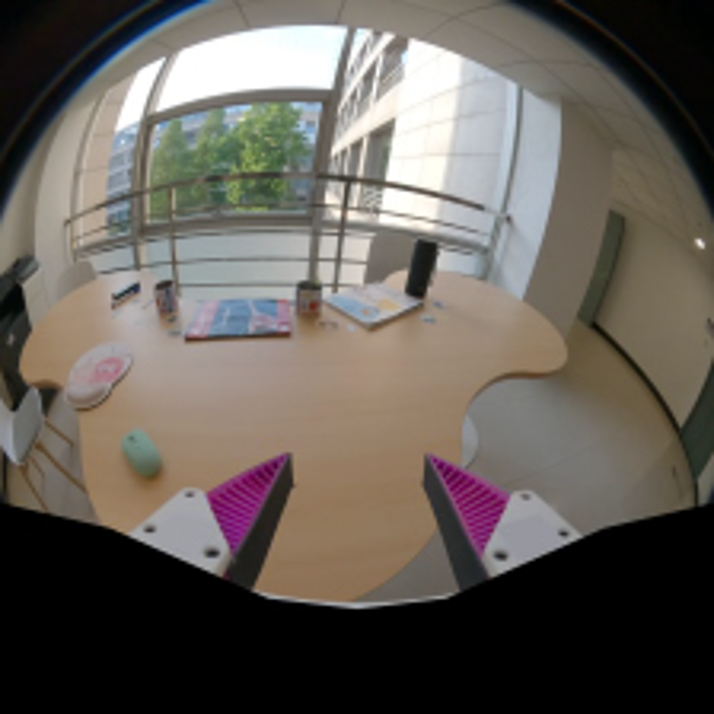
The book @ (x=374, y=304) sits 33.8 inches from the camera.
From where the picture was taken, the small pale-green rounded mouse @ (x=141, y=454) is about 12.0 inches away.
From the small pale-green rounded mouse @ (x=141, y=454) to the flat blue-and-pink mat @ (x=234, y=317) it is 18.4 inches.
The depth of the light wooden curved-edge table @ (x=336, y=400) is 20.5 inches.
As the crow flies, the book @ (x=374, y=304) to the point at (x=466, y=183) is 90.9 inches.
